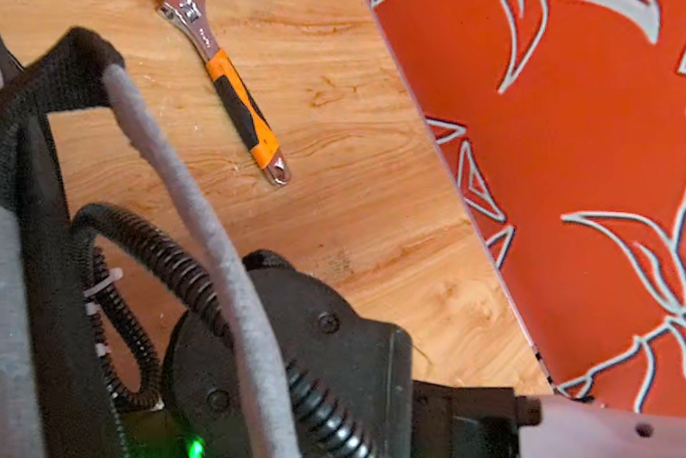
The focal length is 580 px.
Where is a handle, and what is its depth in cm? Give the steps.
Pixel: (241, 108)
Endpoints: (212, 58), (272, 162)
Size in the image = sqrt((272 - 212)^2 + (162 - 58)^2) = 120 px
True size: about 9.6 cm
Distance from the camera = focal length * true size / size in the image = 580 * 9.6 / 120 = 46.4 cm
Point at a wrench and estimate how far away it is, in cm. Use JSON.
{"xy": [184, 3], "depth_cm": 49.3}
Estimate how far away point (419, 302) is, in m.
0.58
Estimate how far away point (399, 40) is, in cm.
80.2
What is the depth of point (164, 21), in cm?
48.7
